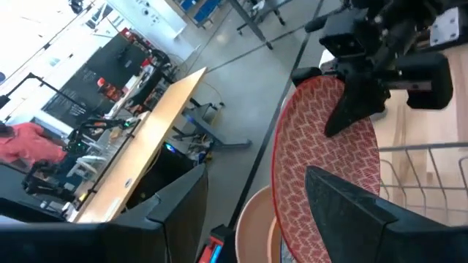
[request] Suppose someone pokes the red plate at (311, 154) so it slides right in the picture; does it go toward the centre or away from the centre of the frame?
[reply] away from the centre
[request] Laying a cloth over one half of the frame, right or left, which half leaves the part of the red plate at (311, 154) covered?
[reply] right
